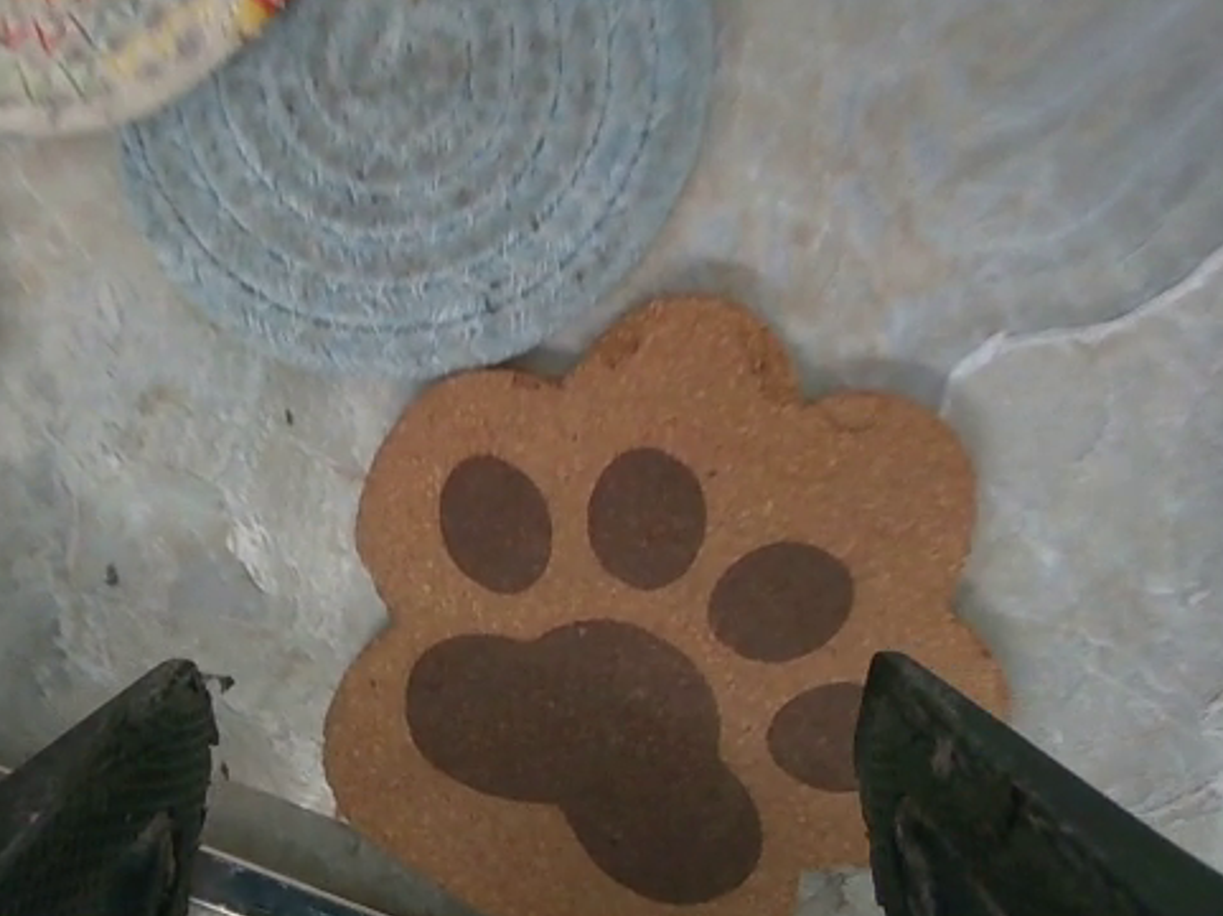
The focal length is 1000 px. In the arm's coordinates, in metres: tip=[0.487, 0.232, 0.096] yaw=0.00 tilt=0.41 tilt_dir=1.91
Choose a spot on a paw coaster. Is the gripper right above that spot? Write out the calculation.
Paw coaster: pixel (657, 624)
Going straight down, the gripper lands at: (596, 514)
Offset right in the image ≈ 0.010 m
Offset up in the image ≈ -0.019 m
Image right, in the arm's axes = (cos(yaw), sin(yaw)) = (cos(0.00), sin(0.00)) = (1.000, 0.000)
Image up, in the arm's axes = (-sin(yaw), cos(yaw)) = (0.000, 1.000)
Move = offset right * image right + offset up * image up = 0.010 * (1.000, 0.000) + (-0.019) * (0.000, 1.000) = (0.010, -0.019) m
New position = tip + move = (0.487, 0.232) + (0.010, -0.019) = (0.497, 0.213) m
Distance to move = sqrt(0.010^2 + (-0.019)^2) = 0.021 m
Lined up (within 0.02 m)? 0.021 >= 0.02, so no
